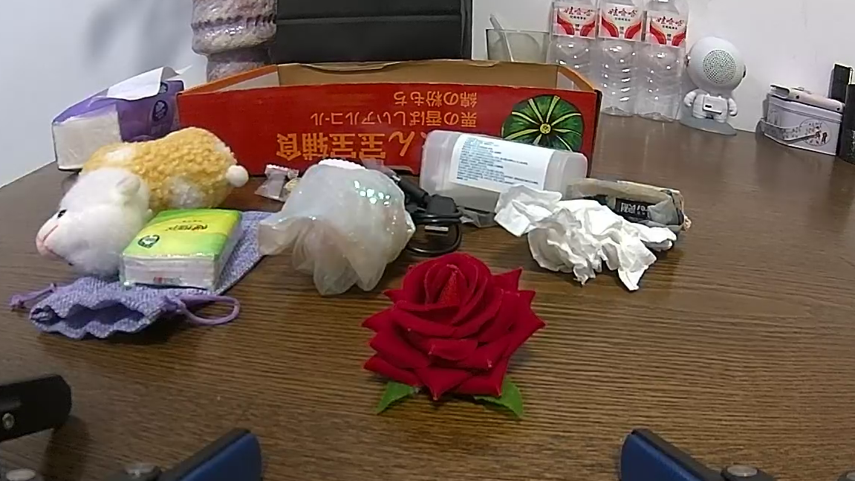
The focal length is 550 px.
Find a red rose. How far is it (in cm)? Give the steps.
Position in the image: (451, 328)
Edges: (386, 293), (514, 351)
Apparent span = sqrt((514 - 386)^2 + (351 - 293)^2) = 141 px
True span ≈ 4.7 cm
Distance = focal length * true span / apparent span = 550 * 4.7 / 141 = 18.3 cm
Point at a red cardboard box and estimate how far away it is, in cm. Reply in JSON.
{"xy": [294, 117], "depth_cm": 38.3}
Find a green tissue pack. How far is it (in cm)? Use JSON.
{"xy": [183, 248], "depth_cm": 23.1}
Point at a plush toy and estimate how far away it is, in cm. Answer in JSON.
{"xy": [125, 184], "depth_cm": 24.8}
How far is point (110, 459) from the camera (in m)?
0.15
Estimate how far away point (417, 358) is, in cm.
17.7
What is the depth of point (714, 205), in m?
0.37
